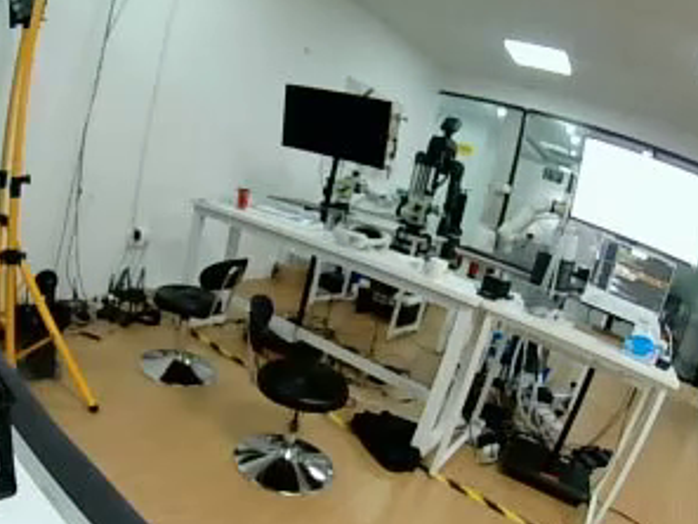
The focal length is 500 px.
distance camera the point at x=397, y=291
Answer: 351 centimeters.
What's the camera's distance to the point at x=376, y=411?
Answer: 234 centimeters.
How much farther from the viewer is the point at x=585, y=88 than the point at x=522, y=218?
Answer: 187 centimeters.
